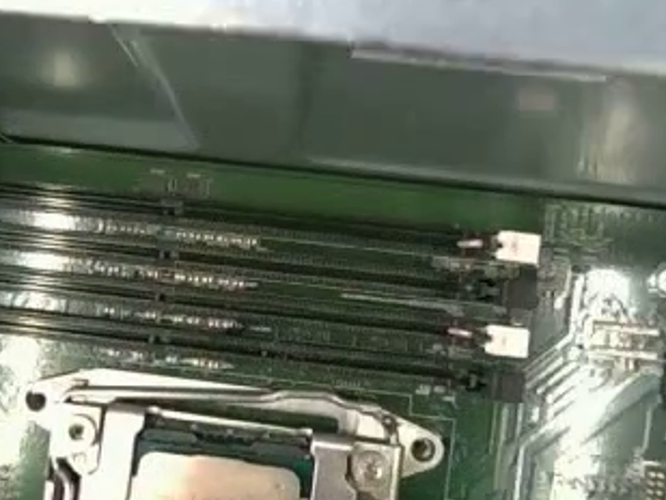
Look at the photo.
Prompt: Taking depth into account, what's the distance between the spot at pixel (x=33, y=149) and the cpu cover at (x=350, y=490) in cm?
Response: 11.1 centimeters.

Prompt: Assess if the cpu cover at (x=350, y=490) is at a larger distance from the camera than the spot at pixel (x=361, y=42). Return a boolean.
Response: True

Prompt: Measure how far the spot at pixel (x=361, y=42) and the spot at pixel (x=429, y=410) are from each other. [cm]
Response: 15.9 centimeters.

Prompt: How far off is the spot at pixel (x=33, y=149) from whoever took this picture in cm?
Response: 20.2 centimeters.

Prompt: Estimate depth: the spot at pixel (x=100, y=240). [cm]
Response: 20.2 centimeters.

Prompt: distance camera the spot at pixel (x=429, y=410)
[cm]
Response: 20.9 centimeters.

